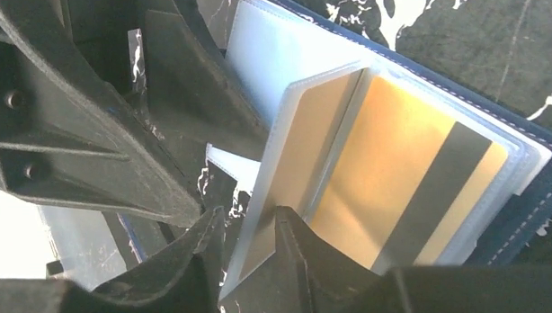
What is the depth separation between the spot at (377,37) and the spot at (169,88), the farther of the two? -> 35 mm
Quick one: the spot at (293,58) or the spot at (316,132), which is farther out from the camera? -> the spot at (293,58)
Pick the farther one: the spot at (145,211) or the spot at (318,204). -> the spot at (318,204)
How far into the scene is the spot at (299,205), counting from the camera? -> 170 mm
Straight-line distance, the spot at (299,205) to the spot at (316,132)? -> 37 mm
